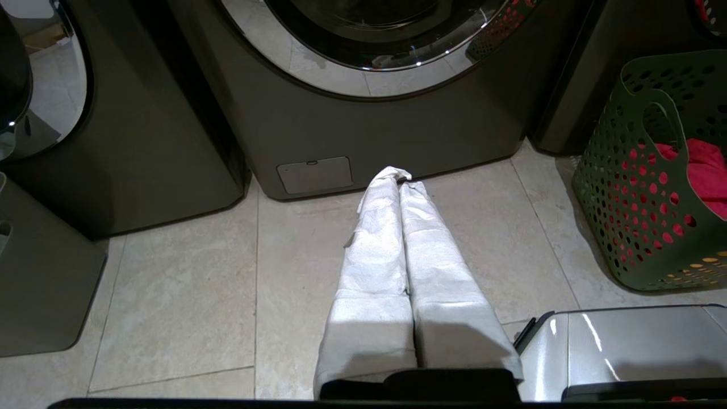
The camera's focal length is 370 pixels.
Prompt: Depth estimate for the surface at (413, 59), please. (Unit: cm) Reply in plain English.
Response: In this image, the depth of the surface at (413, 59) is roughly 64.5 centimetres.

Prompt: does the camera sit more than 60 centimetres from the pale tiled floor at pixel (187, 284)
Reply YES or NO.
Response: YES

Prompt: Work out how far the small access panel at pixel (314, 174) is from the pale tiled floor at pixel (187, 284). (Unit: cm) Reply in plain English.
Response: The 3D distance between the small access panel at pixel (314, 174) and the pale tiled floor at pixel (187, 284) comes to 38.0 centimetres.

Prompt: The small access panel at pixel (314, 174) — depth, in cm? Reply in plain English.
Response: The z-distance from the camera to the small access panel at pixel (314, 174) is 85.0 centimetres.

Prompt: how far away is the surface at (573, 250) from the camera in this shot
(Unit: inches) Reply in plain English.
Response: From the lens, the surface at (573, 250) is about 32.3 inches away.

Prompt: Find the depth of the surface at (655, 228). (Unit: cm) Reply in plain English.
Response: Measured from the camera, the surface at (655, 228) is 61.9 centimetres away.

